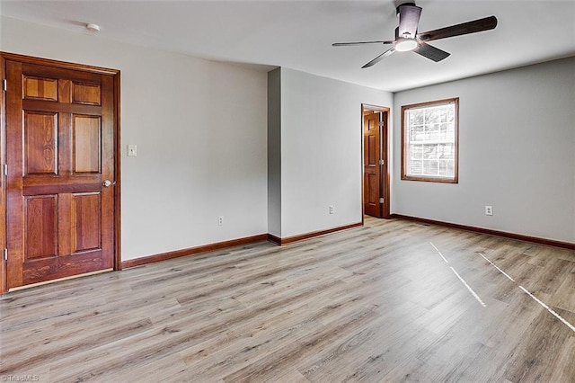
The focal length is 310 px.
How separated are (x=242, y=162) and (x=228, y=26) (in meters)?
1.78

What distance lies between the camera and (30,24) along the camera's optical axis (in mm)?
2775

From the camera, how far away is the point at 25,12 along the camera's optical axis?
260cm

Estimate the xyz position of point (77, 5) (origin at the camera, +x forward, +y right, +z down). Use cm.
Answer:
(248, -171, -151)

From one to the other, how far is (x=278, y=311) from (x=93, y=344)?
4.16 feet

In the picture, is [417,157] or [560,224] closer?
[560,224]

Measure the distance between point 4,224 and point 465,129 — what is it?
5.98 m

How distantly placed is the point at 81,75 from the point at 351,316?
340 centimetres

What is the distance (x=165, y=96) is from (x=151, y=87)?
173 mm

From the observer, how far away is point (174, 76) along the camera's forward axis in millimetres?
3605

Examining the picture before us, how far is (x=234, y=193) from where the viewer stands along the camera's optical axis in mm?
4188

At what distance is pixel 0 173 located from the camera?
2684 mm

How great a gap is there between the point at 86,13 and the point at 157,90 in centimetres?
99

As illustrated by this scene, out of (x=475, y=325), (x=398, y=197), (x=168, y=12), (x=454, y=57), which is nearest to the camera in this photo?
(x=475, y=325)

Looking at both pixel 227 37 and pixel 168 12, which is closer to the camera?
pixel 168 12

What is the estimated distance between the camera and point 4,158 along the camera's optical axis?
2.71 m

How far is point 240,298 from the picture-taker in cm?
265

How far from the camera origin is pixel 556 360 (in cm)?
180

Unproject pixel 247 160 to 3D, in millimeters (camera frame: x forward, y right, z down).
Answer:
(4281, -561, -435)

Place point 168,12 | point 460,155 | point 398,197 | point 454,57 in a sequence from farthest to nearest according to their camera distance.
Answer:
point 398,197
point 460,155
point 454,57
point 168,12

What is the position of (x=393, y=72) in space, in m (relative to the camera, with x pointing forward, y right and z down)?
(4.47, 1.55, -1.75)

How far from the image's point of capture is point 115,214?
3.29 meters
